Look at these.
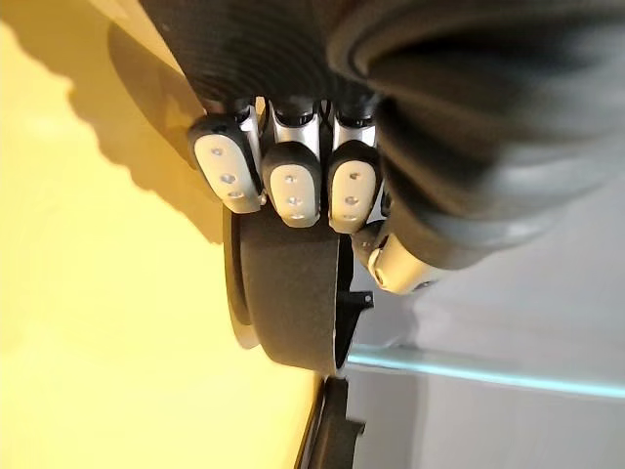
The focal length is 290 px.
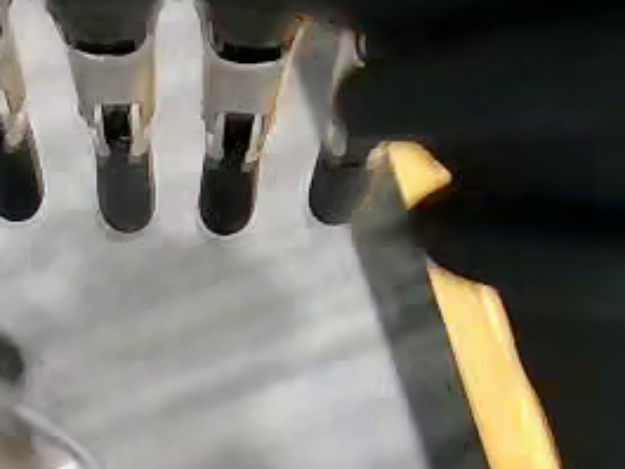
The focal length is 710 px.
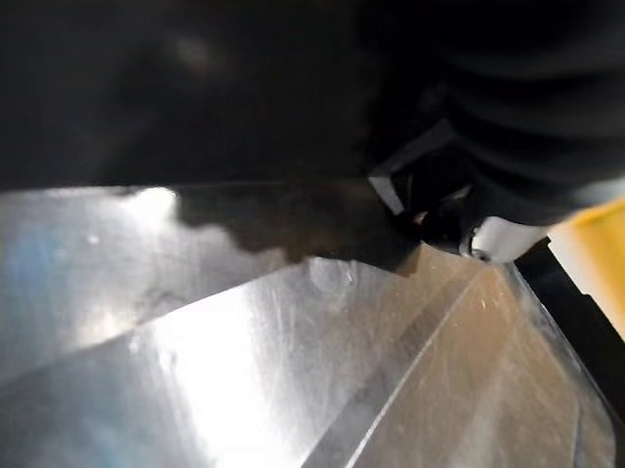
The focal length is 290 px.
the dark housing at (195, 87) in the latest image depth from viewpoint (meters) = 0.05
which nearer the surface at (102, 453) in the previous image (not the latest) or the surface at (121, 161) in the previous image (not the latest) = surface at (121, 161) in the previous image (not the latest)
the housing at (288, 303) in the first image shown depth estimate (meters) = 0.14
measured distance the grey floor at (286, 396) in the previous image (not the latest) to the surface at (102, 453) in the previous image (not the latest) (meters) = 0.16
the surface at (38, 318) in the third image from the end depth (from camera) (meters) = 0.07
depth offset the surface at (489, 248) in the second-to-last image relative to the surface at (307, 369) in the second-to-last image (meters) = -0.54
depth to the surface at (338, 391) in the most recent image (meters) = 0.08
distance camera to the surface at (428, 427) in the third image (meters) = 0.09
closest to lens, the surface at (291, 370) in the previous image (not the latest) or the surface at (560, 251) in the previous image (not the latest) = surface at (560, 251) in the previous image (not the latest)
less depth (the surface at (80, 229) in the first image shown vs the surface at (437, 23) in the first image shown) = surface at (437, 23) in the first image shown
